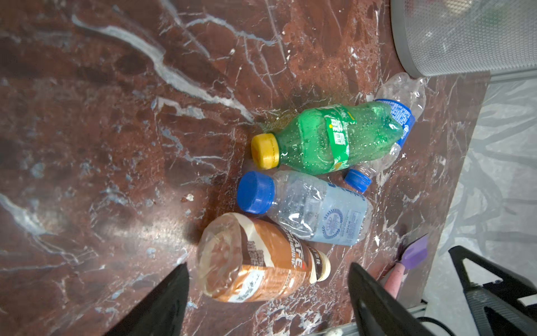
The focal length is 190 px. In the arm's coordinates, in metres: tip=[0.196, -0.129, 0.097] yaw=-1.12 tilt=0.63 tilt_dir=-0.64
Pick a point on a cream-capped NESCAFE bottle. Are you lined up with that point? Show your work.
Cream-capped NESCAFE bottle: pixel (256, 263)
Spot straight below the gripper: (229, 234)
Gap right in the picture: about 0.010 m
Gap up in the picture: about -0.014 m
Picture right, in the arm's axes = (cos(yaw), sin(yaw)) = (cos(-1.12), sin(-1.12)) = (0.436, -0.900)
Picture up, in the arm's axes = (-sin(yaw), cos(yaw)) = (0.900, 0.436)
Move = gap right * picture right + gap up * picture up = 0.010 * (0.436, -0.900) + (-0.014) * (0.900, 0.436) = (-0.008, -0.015) m
Target = tip + move = (0.196, -0.129) + (-0.008, -0.015) = (0.188, -0.144) m
Distance to move = sqrt((-0.008)^2 + (-0.015)^2) = 0.017 m
Lined up (within 0.02 m)? 0.017 < 0.02, so yes
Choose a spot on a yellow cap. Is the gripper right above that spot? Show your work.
Yellow cap: pixel (265, 151)
Spot straight below the gripper: (229, 234)
Gap right in the picture: about 0.041 m
Gap up in the picture: about 0.050 m
Picture right, in the arm's axes = (cos(yaw), sin(yaw)) = (cos(-1.12), sin(-1.12)) = (0.436, -0.900)
Picture up, in the arm's axes = (-sin(yaw), cos(yaw)) = (0.900, 0.436)
Move = gap right * picture right + gap up * picture up = 0.041 * (0.436, -0.900) + 0.050 * (0.900, 0.436) = (0.063, -0.015) m
Target = tip + move = (0.196, -0.129) + (0.063, -0.015) = (0.259, -0.144) m
Distance to move = sqrt(0.063^2 + (-0.015)^2) = 0.065 m
Lined up (within 0.02 m)? 0.065 >= 0.02, so no
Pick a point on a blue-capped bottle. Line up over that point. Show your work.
Blue-capped bottle: pixel (325, 214)
Spot straight below the gripper: (229, 234)
Gap right in the picture: about 0.088 m
Gap up in the picture: about -0.004 m
Picture right, in the arm's axes = (cos(yaw), sin(yaw)) = (cos(-1.12), sin(-1.12)) = (0.436, -0.900)
Picture up, in the arm's axes = (-sin(yaw), cos(yaw)) = (0.900, 0.436)
Move = gap right * picture right + gap up * picture up = 0.088 * (0.436, -0.900) + (-0.004) * (0.900, 0.436) = (0.035, -0.081) m
Target = tip + move = (0.196, -0.129) + (0.035, -0.081) = (0.231, -0.210) m
Distance to move = sqrt(0.035^2 + (-0.081)^2) = 0.088 m
Already lined up (within 0.02 m)? 0.088 >= 0.02, so no
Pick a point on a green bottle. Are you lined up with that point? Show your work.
Green bottle: pixel (334, 137)
Spot straight below the gripper: (229, 234)
Gap right in the picture: about 0.097 m
Gap up in the picture: about 0.061 m
Picture right, in the arm's axes = (cos(yaw), sin(yaw)) = (cos(-1.12), sin(-1.12)) = (0.436, -0.900)
Picture up, in the arm's axes = (-sin(yaw), cos(yaw)) = (0.900, 0.436)
Move = gap right * picture right + gap up * picture up = 0.097 * (0.436, -0.900) + 0.061 * (0.900, 0.436) = (0.097, -0.061) m
Target = tip + move = (0.196, -0.129) + (0.097, -0.061) = (0.293, -0.190) m
Distance to move = sqrt(0.097^2 + (-0.061)^2) = 0.115 m
Lined up (within 0.02 m)? 0.115 >= 0.02, so no
